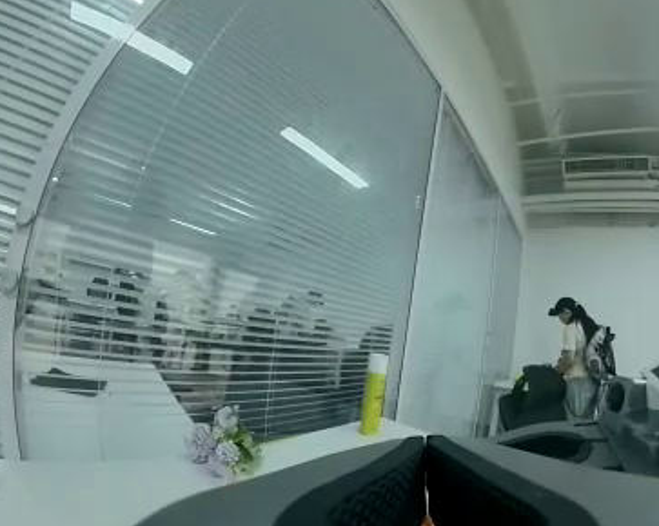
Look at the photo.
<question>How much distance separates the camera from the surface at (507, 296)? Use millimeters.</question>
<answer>2098 millimeters</answer>
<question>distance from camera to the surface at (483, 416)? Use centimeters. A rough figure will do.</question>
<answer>169 centimeters</answer>
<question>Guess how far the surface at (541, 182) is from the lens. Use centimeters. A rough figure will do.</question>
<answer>249 centimeters</answer>
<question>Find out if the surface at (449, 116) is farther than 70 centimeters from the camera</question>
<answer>yep</answer>
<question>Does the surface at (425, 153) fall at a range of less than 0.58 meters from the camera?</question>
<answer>nope</answer>
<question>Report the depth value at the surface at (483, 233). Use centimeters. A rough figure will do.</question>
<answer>162 centimeters</answer>
